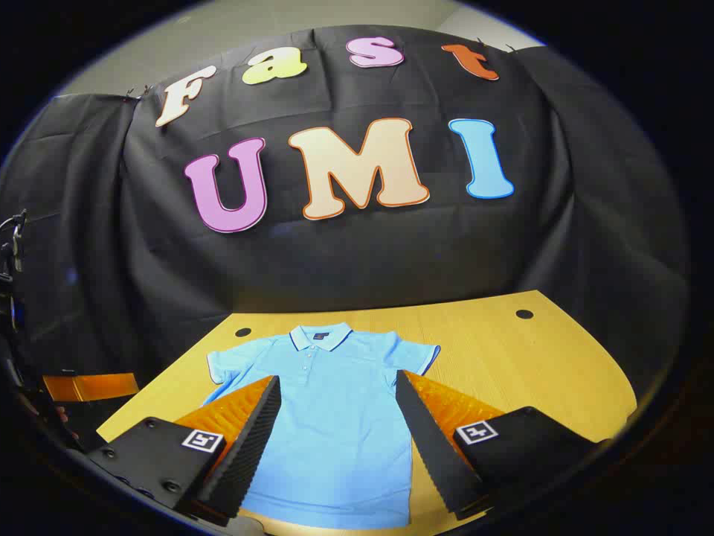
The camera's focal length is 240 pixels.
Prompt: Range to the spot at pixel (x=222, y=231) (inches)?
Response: 25.2 in or so.

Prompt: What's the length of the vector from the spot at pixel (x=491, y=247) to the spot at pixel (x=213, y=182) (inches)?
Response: Just about 34.8 in.

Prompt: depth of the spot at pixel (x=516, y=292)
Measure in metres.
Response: I'd estimate 0.710 m.

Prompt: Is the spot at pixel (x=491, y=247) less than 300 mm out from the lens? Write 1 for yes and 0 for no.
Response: 0

